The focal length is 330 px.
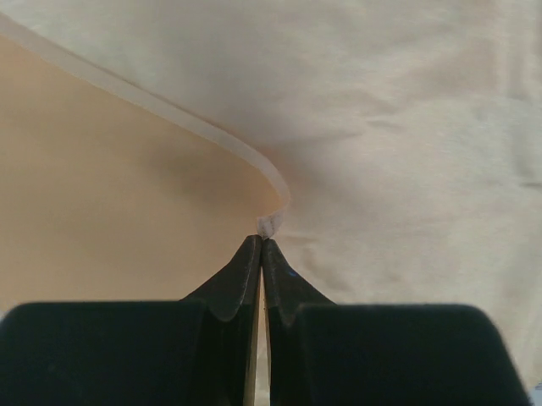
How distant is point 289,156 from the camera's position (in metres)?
0.17

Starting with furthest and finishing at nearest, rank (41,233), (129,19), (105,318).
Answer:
(41,233) → (129,19) → (105,318)

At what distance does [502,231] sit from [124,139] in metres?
0.20

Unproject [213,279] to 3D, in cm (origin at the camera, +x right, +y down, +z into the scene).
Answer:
(-1.4, 2.1, 9.5)

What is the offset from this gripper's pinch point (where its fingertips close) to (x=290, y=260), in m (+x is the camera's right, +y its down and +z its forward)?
(0.016, 0.013, 0.039)

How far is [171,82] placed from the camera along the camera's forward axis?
6.11 inches

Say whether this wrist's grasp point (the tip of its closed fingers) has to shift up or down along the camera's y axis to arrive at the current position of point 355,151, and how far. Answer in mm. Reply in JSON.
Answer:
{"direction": "up", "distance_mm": 45}

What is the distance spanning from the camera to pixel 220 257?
179mm

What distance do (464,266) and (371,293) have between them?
2.11 inches

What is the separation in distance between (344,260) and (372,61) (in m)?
0.10

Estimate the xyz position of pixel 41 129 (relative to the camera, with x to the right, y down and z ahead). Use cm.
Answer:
(-10.4, -3.6, 15.4)

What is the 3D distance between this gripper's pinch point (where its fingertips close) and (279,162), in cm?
4.5

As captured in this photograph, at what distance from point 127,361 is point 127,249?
0.512 ft

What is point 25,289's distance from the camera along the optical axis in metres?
0.17

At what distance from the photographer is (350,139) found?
16.2 centimetres

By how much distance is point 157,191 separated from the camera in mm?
167

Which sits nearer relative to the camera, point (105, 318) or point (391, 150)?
point (105, 318)

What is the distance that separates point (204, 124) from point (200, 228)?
2.10 inches

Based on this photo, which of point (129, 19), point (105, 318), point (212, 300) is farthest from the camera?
point (129, 19)

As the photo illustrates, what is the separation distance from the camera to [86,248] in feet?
0.56

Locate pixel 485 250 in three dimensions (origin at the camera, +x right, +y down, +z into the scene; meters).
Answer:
(0.122, 0.025, 0.181)

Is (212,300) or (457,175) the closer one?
(212,300)

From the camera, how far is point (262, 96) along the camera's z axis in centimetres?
15.6

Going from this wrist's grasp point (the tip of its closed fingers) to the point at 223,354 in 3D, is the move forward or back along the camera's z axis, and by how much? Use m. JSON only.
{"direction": "back", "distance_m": 0.103}

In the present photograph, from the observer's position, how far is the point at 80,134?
15.6 centimetres

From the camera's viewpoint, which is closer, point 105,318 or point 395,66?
point 105,318
